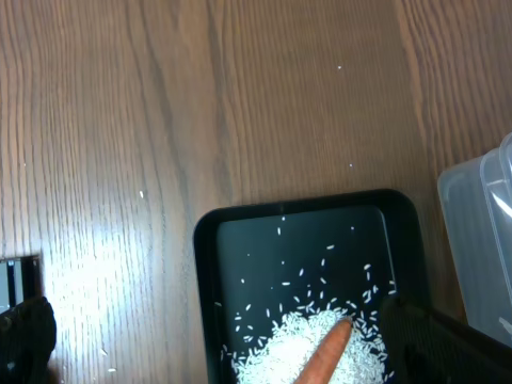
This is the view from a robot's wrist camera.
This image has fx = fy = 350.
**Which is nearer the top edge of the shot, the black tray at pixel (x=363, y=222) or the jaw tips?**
the black tray at pixel (x=363, y=222)

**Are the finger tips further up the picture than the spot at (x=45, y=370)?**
yes

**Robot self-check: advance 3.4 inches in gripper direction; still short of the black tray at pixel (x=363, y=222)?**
yes

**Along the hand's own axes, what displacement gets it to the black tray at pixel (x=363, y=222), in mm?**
right 138 millimeters, down 95 millimeters and forward 206 millimeters

